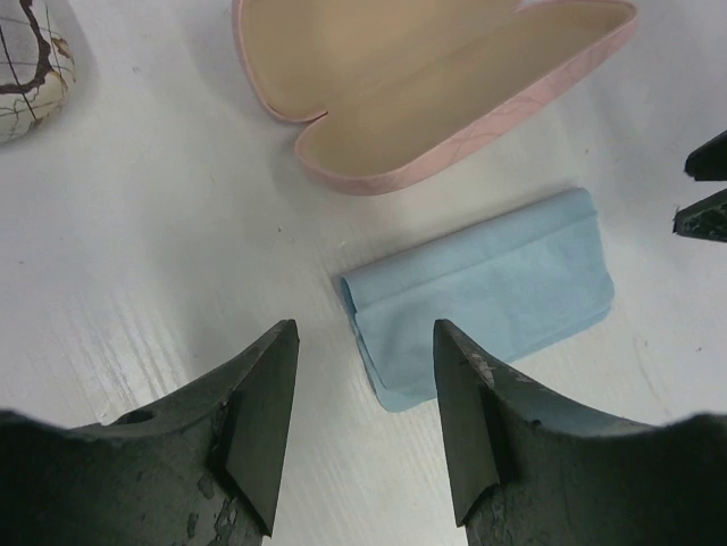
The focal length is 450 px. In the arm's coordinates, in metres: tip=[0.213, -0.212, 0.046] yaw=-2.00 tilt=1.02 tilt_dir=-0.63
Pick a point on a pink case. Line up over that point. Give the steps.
Pink case: at (407, 84)
Where the gripper would land: (336, 328)
Offset right in the picture ≈ 0.030 m
Offset up in the picture ≈ 0.106 m
Picture right, in the arm's axes = (cos(yaw), sin(yaw)) = (cos(-2.00), sin(-2.00)) = (-0.416, -0.909)
Picture up, in the arm's axes = (-sin(yaw), cos(yaw)) = (0.909, -0.416)
Move = offset right × picture right + offset up × picture up = 0.030 × (-0.416, -0.909) + 0.106 × (0.909, -0.416) = (0.084, -0.071) m
Target = tip + move = (0.213, -0.212) + (0.084, -0.071) = (0.297, -0.283) m
Distance to move = √(0.084² + (-0.071)²) = 0.110 m
Lined up before moving (within 0.02 m)? 0.110 ≥ 0.02, so no
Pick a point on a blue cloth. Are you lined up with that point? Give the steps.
Blue cloth: at (520, 279)
Where the gripper would land: (336, 328)
Offset right in the picture ≈ 0.090 m
Offset up in the picture ≈ 0.022 m
Picture right, in the arm's axes = (cos(yaw), sin(yaw)) = (cos(-2.00), sin(-2.00)) = (-0.416, -0.909)
Picture up, in the arm's axes = (-sin(yaw), cos(yaw)) = (0.909, -0.416)
Move = offset right × picture right + offset up × picture up = 0.090 × (-0.416, -0.909) + 0.022 × (0.909, -0.416) = (-0.017, -0.091) m
Target = tip + move = (0.213, -0.212) + (-0.017, -0.091) = (0.196, -0.303) m
Distance to move = √((-0.017)² + (-0.091)²) = 0.093 m
Lined up (within 0.02 m)? 0.093 ≥ 0.02, so no
